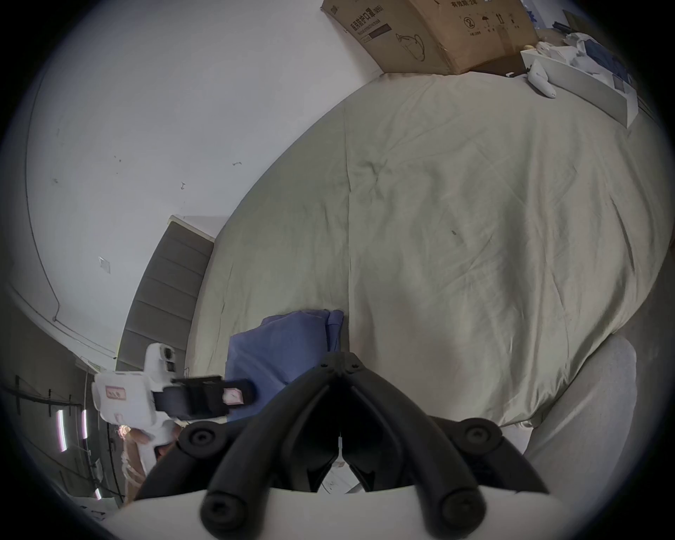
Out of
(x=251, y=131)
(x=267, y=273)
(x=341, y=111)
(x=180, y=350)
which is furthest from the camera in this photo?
(x=251, y=131)

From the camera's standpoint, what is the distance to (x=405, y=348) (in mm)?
174

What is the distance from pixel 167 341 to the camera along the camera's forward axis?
0.70 m

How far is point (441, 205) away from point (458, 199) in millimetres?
23

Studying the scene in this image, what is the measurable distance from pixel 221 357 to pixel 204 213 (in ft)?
3.62

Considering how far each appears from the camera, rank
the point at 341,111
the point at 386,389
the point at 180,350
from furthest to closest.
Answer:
the point at 180,350, the point at 341,111, the point at 386,389

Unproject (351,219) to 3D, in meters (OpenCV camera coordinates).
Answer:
(0.022, -0.078, 0.302)

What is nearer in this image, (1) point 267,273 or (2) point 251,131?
(1) point 267,273

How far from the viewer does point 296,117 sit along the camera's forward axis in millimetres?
814

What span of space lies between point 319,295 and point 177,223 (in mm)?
1356

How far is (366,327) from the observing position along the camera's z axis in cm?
21.2

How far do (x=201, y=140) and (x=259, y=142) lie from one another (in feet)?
1.12

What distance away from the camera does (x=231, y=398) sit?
17.8 centimetres

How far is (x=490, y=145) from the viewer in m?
0.18

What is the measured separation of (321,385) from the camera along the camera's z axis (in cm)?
7.1

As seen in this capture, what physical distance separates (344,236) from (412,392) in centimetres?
22.6

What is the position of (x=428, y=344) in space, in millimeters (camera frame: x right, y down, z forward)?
(83, 67, 162)

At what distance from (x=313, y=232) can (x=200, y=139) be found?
102.8 centimetres

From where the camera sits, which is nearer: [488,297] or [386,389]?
[386,389]

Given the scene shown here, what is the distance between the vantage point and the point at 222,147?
845mm

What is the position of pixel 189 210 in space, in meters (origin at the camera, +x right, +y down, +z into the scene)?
(-0.992, -0.401, 1.068)

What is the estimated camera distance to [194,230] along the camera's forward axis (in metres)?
1.15

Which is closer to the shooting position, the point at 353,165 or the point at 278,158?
the point at 353,165
